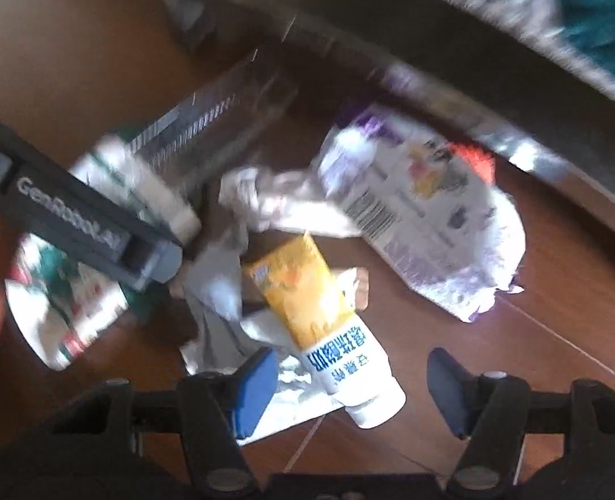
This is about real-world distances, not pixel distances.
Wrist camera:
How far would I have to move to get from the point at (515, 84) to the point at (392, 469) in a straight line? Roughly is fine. 28 centimeters
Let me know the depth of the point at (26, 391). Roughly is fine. 32 centimeters
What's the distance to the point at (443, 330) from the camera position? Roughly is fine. 30 centimeters
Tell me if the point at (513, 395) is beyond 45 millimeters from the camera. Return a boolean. True
